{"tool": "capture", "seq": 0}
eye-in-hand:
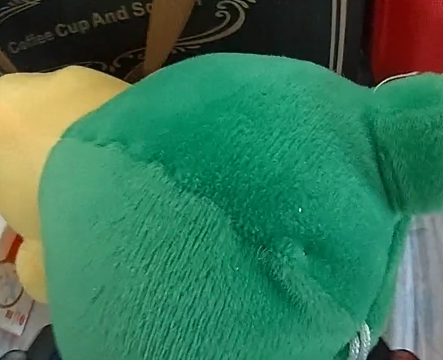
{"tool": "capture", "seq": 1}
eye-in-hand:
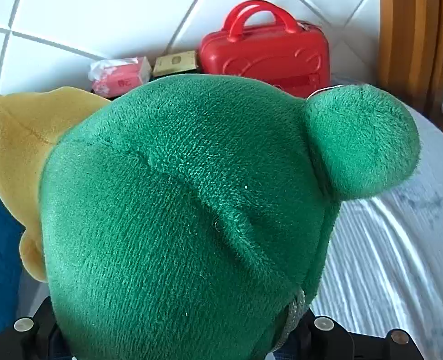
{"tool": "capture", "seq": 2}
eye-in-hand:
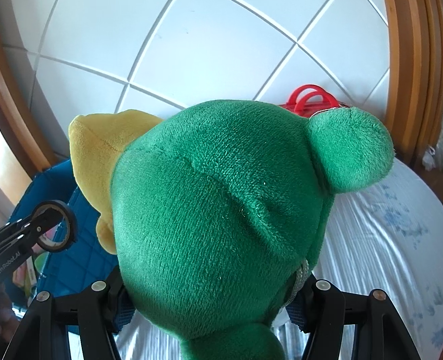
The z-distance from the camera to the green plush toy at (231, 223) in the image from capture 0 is 0.06 metres.
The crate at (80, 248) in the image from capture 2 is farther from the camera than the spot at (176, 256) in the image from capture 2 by 0.28 metres.
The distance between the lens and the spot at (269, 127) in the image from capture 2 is 0.07 metres.
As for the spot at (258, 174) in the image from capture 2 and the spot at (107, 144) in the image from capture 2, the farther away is the spot at (107, 144) in the image from capture 2.
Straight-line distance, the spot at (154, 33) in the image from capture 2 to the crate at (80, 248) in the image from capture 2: 0.64 metres.
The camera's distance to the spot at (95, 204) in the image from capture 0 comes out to 0.06 metres.
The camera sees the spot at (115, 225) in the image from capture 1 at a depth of 0.06 metres.
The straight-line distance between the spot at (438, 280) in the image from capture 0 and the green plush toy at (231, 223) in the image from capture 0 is 0.13 metres.
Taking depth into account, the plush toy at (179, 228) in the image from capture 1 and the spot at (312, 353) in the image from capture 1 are 0.06 metres apart.
